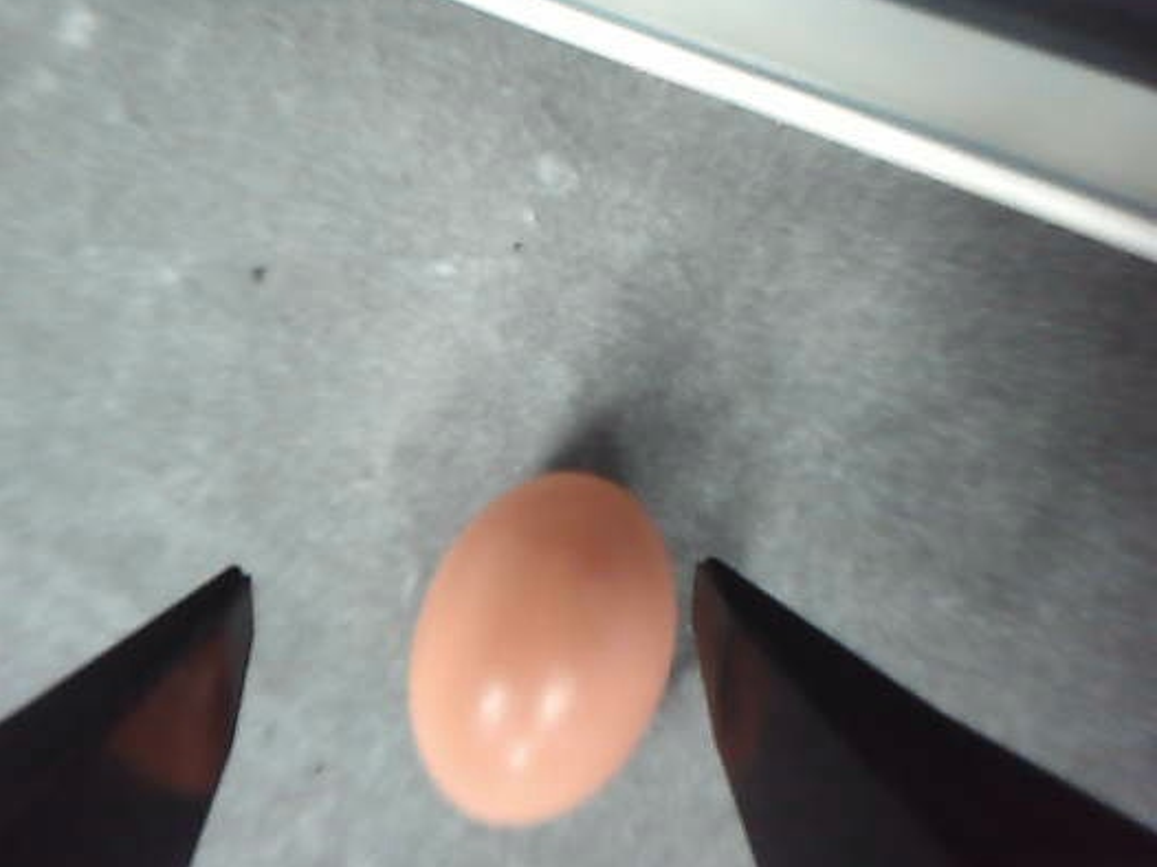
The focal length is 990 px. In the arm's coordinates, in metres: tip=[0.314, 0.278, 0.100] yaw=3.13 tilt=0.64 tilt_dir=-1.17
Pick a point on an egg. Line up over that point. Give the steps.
Egg: pixel (542, 643)
Spot straight below the gripper: (539, 591)
Error right in the picture ~ 0.001 m
Error up in the picture ~ -0.008 m
Picture right, in the arm's axes = (cos(yaw), sin(yaw)) = (cos(3.13), sin(3.13)) = (-1.000, 0.012)
Picture up, in the arm's axes = (-sin(yaw), cos(yaw)) = (-0.012, -1.000)
Move = error right * picture right + error up * picture up = 0.001 * (-1.000, 0.012) + (-0.008) * (-0.012, -1.000) = (-0.001, 0.008) m
New position = tip + move = (0.314, 0.278) + (-0.001, 0.008) = (0.313, 0.286) m
Distance to move = sqrt((-0.001)**2 + 0.008**2) = 0.008 m
Lined up to begin with (within 0.02 m)? 0.008 < 0.02, so yes
